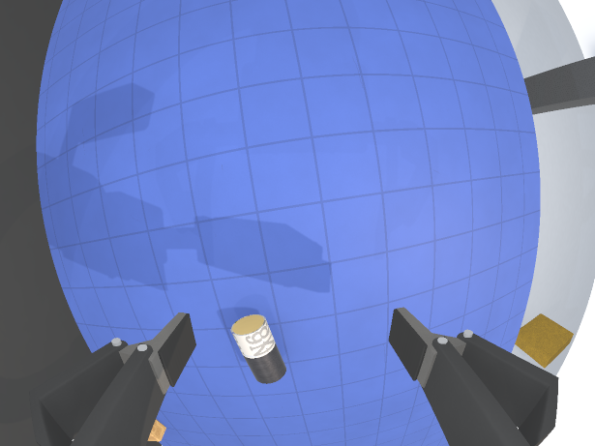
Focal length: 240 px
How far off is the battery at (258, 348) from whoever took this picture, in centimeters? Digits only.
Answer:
14.2
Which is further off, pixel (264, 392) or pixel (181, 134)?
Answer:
pixel (264, 392)
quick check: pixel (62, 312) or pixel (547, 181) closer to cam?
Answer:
pixel (62, 312)
